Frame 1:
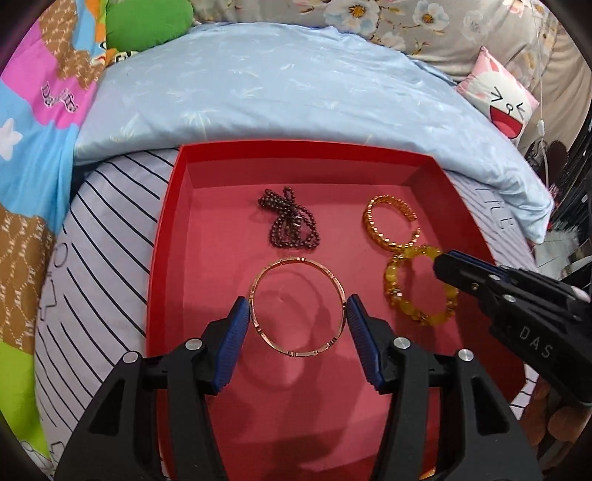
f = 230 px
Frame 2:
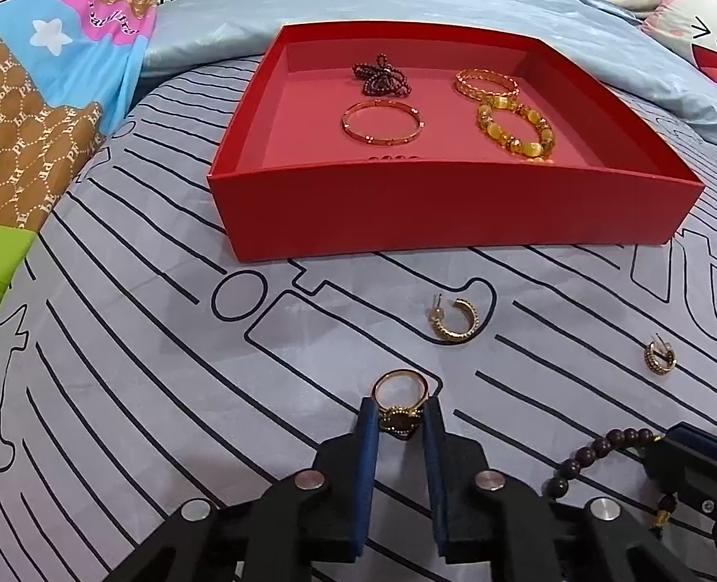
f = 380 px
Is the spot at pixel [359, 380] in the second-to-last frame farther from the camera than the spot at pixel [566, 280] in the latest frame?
no
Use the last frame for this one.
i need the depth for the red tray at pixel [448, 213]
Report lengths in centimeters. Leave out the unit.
14.6
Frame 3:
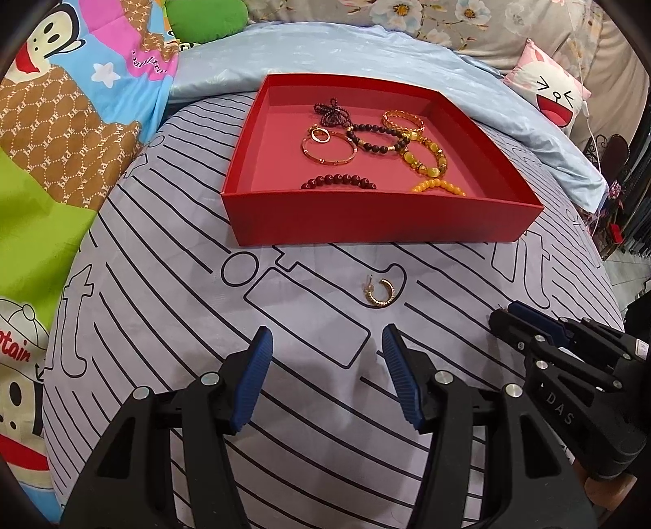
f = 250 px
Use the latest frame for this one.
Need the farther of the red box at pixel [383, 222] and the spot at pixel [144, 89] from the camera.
spot at pixel [144, 89]
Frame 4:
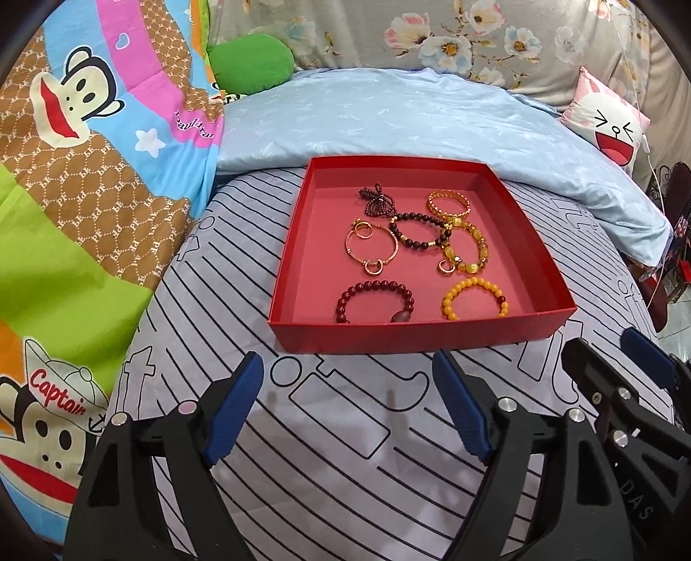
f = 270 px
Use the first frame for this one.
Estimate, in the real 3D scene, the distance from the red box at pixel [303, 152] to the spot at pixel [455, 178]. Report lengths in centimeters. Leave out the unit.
24.7
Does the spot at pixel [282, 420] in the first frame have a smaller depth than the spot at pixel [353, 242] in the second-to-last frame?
yes
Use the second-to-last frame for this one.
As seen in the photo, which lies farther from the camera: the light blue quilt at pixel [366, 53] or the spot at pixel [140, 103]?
light blue quilt at pixel [366, 53]
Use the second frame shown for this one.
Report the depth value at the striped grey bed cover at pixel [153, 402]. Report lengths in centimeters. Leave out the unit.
12.7
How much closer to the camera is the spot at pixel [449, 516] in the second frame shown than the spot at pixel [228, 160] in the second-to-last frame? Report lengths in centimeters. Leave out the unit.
14.6
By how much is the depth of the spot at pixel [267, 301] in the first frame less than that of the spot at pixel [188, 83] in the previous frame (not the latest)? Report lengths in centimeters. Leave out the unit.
12.3
